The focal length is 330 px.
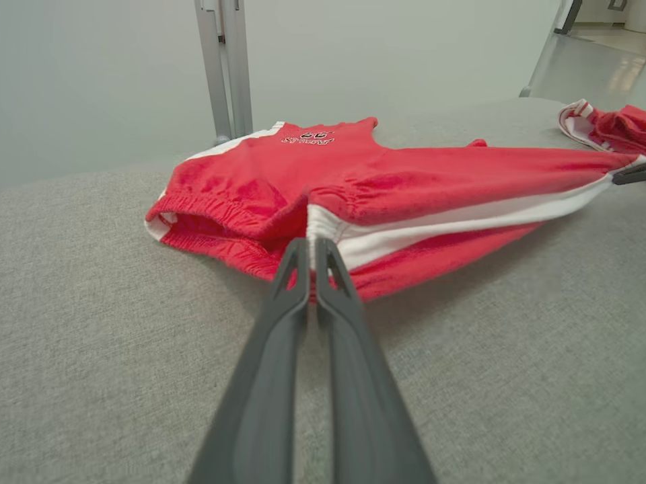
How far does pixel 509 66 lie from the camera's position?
96.4 cm

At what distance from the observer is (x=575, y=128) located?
43.1 centimetres

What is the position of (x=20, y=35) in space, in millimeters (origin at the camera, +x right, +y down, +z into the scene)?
(-448, -307, 427)

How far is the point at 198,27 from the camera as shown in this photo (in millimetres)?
539

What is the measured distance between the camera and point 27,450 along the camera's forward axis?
0.445 feet

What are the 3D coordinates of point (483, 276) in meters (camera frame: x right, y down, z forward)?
(0.111, 0.024, 0.234)

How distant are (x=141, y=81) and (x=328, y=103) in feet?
1.275

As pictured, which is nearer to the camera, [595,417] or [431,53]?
[595,417]

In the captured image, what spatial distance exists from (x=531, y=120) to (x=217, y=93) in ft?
1.773

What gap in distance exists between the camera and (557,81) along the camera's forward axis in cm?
241.6

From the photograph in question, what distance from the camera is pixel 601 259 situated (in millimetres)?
259

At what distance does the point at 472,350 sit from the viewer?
194 mm

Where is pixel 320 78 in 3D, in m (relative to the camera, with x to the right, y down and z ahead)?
(-0.004, -0.355, 0.697)

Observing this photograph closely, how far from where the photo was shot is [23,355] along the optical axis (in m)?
0.166

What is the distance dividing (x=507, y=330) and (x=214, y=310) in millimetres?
178

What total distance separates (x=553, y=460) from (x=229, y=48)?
682 mm

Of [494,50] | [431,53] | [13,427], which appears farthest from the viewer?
[494,50]

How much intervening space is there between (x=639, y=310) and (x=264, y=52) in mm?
648

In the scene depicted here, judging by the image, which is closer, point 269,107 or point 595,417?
point 595,417

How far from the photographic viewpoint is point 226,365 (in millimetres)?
173

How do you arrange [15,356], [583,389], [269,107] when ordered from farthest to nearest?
[269,107]
[583,389]
[15,356]

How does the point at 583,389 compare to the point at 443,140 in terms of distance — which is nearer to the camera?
the point at 583,389

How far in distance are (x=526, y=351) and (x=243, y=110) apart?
63.9 cm
